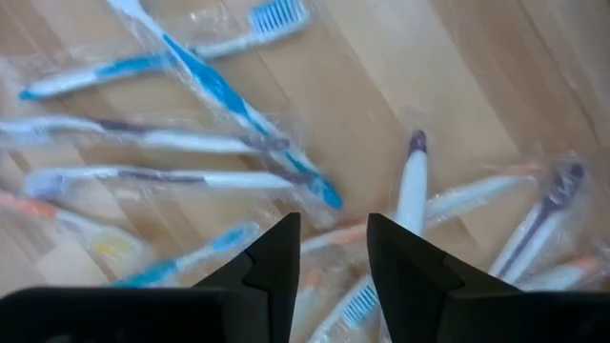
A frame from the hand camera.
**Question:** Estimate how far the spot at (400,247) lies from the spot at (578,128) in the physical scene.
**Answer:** 148 millimeters

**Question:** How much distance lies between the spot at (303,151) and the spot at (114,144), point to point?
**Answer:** 116 millimeters

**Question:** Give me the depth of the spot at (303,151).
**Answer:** 177 millimeters

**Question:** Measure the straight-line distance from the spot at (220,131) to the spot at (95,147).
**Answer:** 83 millimeters

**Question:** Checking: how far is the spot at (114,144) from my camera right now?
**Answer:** 188 millimeters

